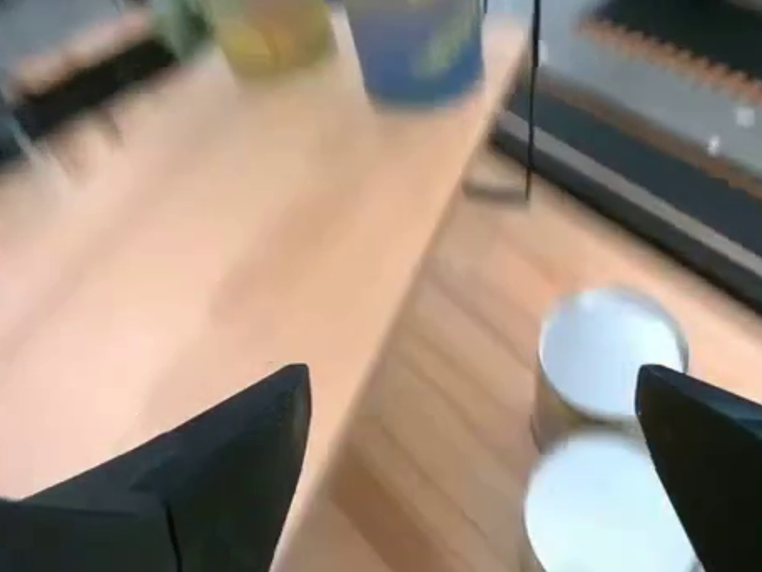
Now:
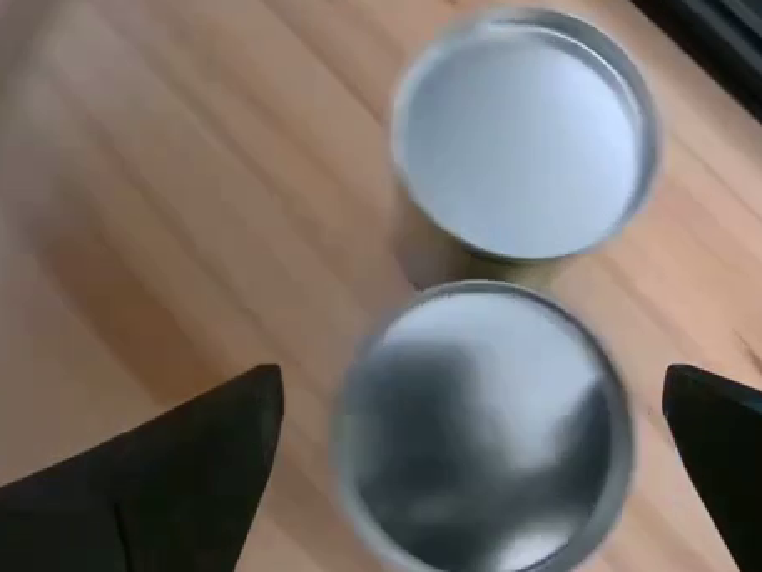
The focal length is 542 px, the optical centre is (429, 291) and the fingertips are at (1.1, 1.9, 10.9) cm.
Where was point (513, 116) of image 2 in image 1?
[606, 345]
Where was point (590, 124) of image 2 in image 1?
[649, 344]
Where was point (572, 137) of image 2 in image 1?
[640, 352]
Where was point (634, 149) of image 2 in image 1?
[677, 354]
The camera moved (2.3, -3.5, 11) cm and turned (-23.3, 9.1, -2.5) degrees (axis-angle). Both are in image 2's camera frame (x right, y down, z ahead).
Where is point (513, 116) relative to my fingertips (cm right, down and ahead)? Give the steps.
In image 1: (606, 345)
Lens distortion: small, but the shift is too small to rely on once the turn is undone
Estimated depth ≈ 14.3 cm
Right of the camera = (x - centre x) · depth / focal length = (513 - 429) · 14.3 / 542 = 2.2 cm
Down from the camera = (y - centre y) · depth / focal length = (116 - 291) · 14.3 / 542 = -4.6 cm
Offset = (right, down, depth) - fingertips = (2.2, -4.6, 14.3) - (1.1, 1.9, 10.9) = (1.1, -6.5, 3.4) cm
Would the fingertips close on that exact spot? no
